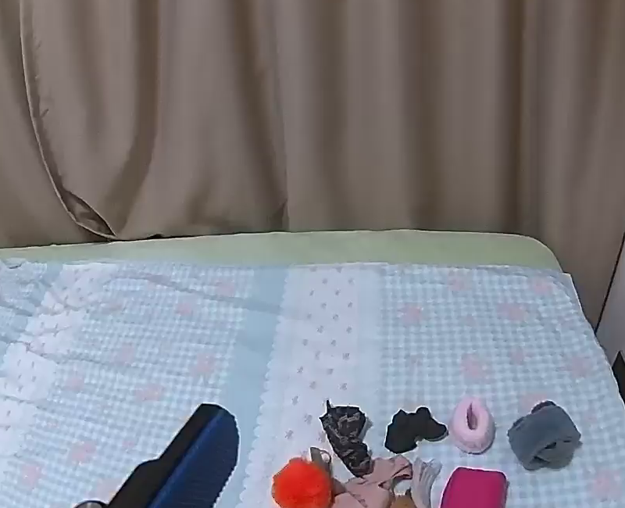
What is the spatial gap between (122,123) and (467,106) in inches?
29.43

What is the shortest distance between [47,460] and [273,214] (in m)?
0.743

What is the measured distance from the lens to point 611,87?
74.3 centimetres

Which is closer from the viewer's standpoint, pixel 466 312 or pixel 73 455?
pixel 73 455

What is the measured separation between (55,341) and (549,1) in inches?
46.36

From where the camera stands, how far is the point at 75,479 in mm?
619

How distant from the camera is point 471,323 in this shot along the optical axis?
0.774m

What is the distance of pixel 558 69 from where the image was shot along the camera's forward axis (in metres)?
0.792

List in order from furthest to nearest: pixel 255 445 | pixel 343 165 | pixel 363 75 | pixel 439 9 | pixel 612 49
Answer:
pixel 343 165 > pixel 363 75 > pixel 439 9 > pixel 612 49 > pixel 255 445

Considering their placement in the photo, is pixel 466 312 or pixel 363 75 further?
pixel 363 75

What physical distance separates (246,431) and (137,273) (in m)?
0.507

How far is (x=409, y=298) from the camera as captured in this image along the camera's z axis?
0.844 m

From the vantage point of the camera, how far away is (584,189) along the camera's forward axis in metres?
0.870

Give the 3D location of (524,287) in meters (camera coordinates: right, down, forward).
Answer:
(0.387, 0.062, 0.820)

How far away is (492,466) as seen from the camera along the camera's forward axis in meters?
0.550

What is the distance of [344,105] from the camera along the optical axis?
0.968 metres

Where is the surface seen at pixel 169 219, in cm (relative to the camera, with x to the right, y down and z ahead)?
(-34.7, -8.3, 112.2)

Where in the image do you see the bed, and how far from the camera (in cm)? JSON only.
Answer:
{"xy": [122, 334], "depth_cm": 87.3}
